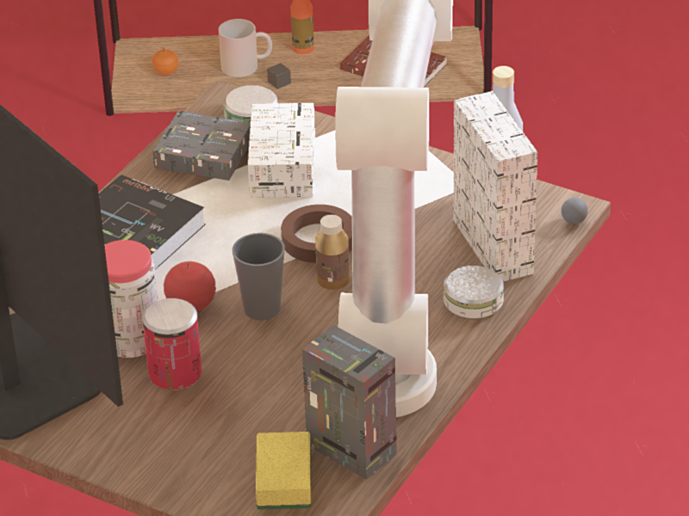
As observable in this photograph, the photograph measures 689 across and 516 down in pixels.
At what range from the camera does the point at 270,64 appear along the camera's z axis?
542.1cm

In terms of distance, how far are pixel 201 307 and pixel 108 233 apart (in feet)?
0.703

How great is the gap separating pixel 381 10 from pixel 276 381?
0.543 m

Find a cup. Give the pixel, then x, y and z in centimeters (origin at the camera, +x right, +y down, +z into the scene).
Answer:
(259, 273), at (-11.8, 2.2, 325.0)

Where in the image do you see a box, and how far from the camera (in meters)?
[494, 186], 3.264 meters

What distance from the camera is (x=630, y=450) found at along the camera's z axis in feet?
14.422

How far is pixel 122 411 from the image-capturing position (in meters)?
3.174

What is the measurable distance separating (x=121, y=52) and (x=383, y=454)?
8.482 feet

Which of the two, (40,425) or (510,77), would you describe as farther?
(510,77)

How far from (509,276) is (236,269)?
1.312ft

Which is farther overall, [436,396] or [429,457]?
[429,457]

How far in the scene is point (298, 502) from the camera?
3013mm

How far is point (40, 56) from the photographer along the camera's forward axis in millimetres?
5485

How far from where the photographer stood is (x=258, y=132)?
3562 millimetres

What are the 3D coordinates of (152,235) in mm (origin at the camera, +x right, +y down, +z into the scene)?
(-280, -33, 3420)

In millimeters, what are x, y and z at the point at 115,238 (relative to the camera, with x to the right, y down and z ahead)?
(-334, -28, 3416)

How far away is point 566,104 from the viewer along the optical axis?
5.276 m

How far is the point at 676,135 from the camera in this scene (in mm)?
5173
